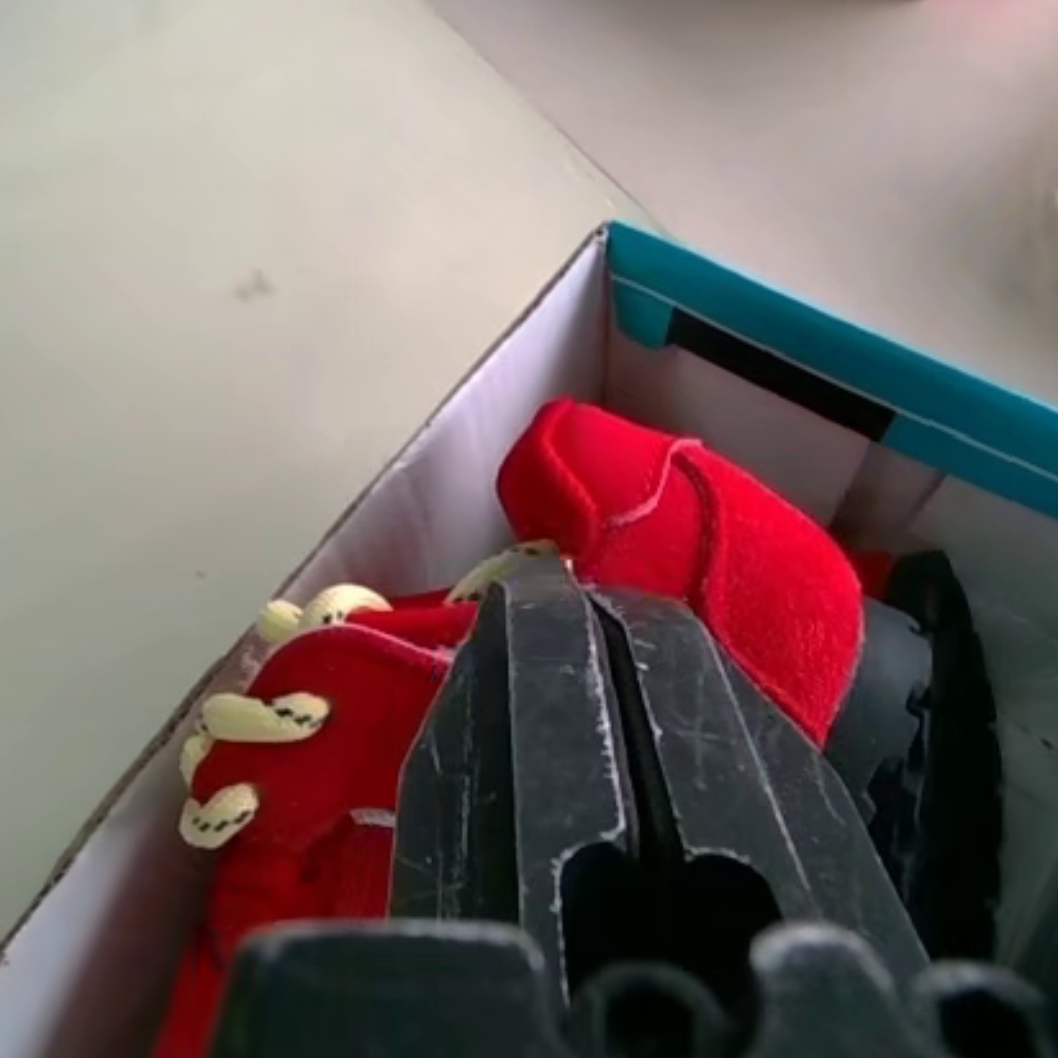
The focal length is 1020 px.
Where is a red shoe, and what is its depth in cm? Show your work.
Position in the image: (684, 530)
Opposite edges: (525, 432), (854, 656)
Apparent size = √((854 − 525)² + (656 − 432)²) = 398 px
True size ≈ 5.5 cm
Depth = focal length × true size / apparent size = 1020 × 5.5 / 398 = 14.1 cm
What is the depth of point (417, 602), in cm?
14.9
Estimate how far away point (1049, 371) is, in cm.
25.8
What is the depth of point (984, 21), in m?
0.33
